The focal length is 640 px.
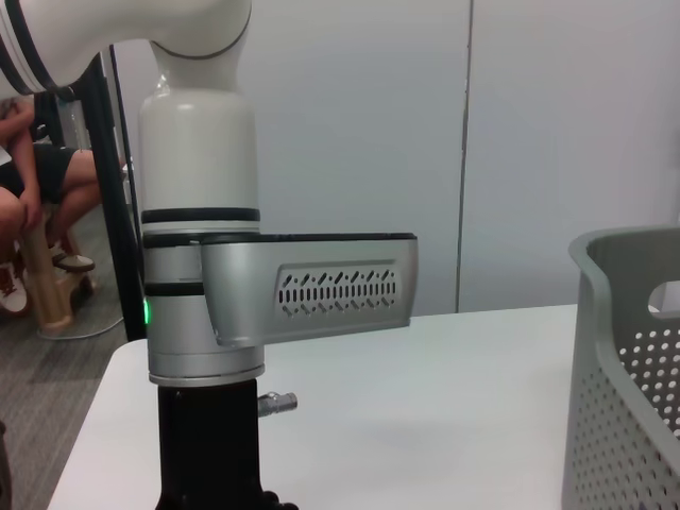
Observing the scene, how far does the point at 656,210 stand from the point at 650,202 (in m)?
0.01

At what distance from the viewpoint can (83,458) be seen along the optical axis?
49.7cm

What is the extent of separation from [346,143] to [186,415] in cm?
44.7

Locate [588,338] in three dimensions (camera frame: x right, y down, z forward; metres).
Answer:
(0.133, 0.044, 0.357)

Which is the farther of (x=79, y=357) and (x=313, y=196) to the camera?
(x=79, y=357)

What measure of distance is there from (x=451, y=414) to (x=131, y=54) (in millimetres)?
494

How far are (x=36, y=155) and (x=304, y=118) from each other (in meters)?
1.56

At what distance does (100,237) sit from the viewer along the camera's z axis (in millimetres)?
2860

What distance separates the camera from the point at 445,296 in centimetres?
78.5

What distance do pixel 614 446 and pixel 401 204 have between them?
1.468ft

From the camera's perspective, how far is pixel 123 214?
1.00 meters

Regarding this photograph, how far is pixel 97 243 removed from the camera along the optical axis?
2793 millimetres

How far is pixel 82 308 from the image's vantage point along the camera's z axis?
225.6 centimetres

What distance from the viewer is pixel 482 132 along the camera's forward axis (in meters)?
0.70

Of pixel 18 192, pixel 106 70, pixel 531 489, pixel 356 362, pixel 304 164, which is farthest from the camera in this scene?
pixel 18 192

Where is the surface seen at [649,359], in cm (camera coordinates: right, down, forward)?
(20.2, 6.7, 43.2)

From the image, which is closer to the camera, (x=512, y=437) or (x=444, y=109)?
(x=512, y=437)

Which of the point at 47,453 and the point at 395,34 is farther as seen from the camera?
the point at 47,453

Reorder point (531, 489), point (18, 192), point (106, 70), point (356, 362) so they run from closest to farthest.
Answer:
point (531, 489)
point (356, 362)
point (106, 70)
point (18, 192)

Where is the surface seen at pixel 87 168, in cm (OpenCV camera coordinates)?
(-78.5, -27.5, 197.1)

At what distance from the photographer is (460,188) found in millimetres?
729

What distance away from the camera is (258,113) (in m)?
0.70

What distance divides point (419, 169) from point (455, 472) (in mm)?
359
